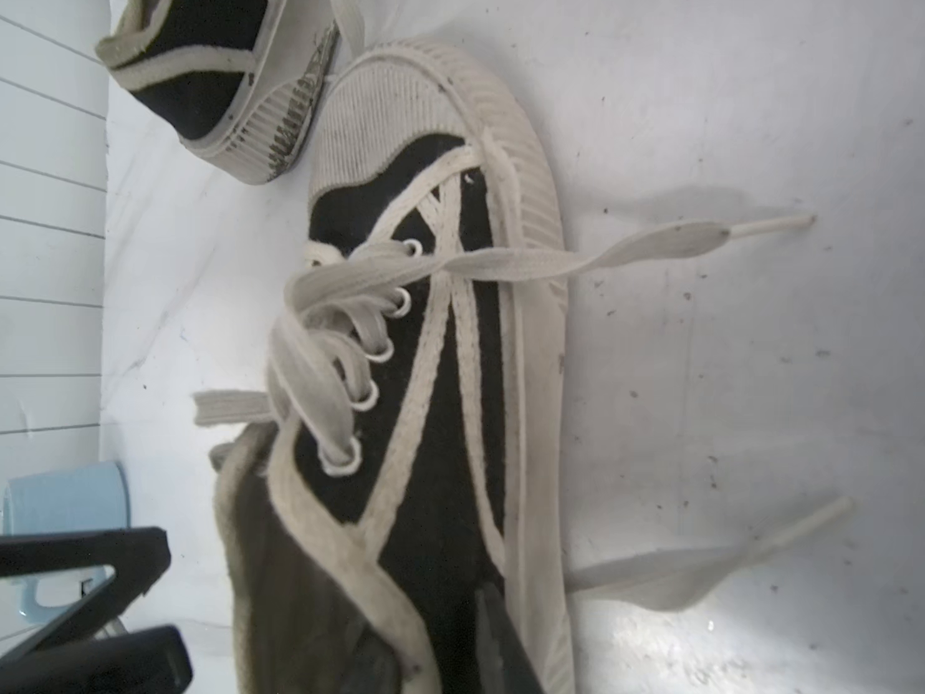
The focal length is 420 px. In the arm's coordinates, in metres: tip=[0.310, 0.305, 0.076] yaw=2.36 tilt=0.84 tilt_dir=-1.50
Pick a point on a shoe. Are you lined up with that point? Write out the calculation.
Shoe: at (439, 398)
Where the gripper would land if lowered vertically: (557, 539)
Offset right in the picture ~ -0.003 m
Offset up in the picture ~ 0.045 m
Picture right, in the arm's axes = (cos(yaw), sin(yaw)) = (cos(2.36), sin(2.36)) = (-0.710, 0.704)
Picture up, in the arm's axes = (-sin(yaw), cos(yaw)) = (-0.704, -0.710)
Move = offset right * picture right + offset up * picture up = -0.003 * (-0.710, 0.704) + 0.045 * (-0.704, -0.710) = (-0.030, -0.034) m
New position = tip + move = (0.310, 0.305) + (-0.030, -0.034) = (0.280, 0.271) m
Distance to move = sqrt((-0.030)**2 + (-0.034)**2) = 0.045 m
Lined up (within 0.02 m)? 0.045 >= 0.02, so no
